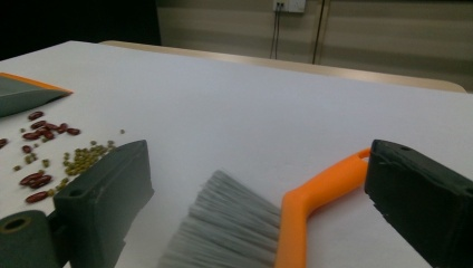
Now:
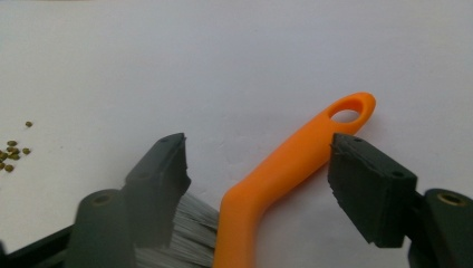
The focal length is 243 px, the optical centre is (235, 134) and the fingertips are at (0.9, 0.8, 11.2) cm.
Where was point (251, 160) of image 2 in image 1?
[298, 181]
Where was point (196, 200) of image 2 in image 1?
[260, 198]
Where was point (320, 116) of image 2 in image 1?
[353, 156]
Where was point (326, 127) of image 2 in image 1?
[357, 163]
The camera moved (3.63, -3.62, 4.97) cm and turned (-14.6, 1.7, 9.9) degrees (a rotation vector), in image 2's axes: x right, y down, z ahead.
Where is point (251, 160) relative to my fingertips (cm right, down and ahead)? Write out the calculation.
Same point in image 1: (298, 181)
Lens distortion: small
Corrected for the turn = (298, 181) rotated by (14.6, -1.7, -9.9) degrees = (291, 108)
Disparity in y = 108 - 160 = -52 px
Pixels from centre = 108 - 134 = -26 px
Depth = (focal length · move down - pixels from centre · move ahead) / disparity = (243 · (-3.62) - (-26) · 4.97) / (-52) = (-879.66 - (-129.22)) / (-52) = -750.44 / (-52) = 14.4 cm
Right of the camera = (x - centre x) · depth / focal length = (251 - 235) · 14.4 / 243 = 0.9 cm
Down from the camera = (y - centre y) · depth / focal length = (160 - 134) · 14.4 / 243 = 1.5 cm
Offset = (right, down, depth) - fingertips = (0.9, 1.5, 14.4) - (0.9, 0.8, 11.2) = (0.0, 0.7, 3.2) cm
Would the fingertips close on that exact spot? no
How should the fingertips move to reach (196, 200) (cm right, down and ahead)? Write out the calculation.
Same point in image 1: (260, 198)
Lens distortion: small
Corrected for the turn = (260, 198) rotated by (14.6, -1.7, -9.9) degrees = (257, 130)
Disparity in y = 130 - 200 = -70 px
Pixels from centre = 130 - 134 = -4 px
Depth = (focal length · move down - pixels from centre · move ahead) / disparity = (243 · (-3.62) - (-4) · 4.97) / (-70) = (-879.66 - (-19.88)) / (-70) = -859.78 / (-70) = 12.3 cm
Right of the camera = (x - centre x) · depth / focal length = (196 - 235) · 12.3 / 243 = -2.0 cm
Down from the camera = (y - centre y) · depth / focal length = (200 - 134) · 12.3 / 243 = 3.3 cm
Offset = (right, down, depth) - fingertips = (-2.0, 3.3, 12.3) - (0.9, 0.8, 11.2) = (-2.9, 2.5, 1.1) cm
Would the fingertips close on that exact spot? no
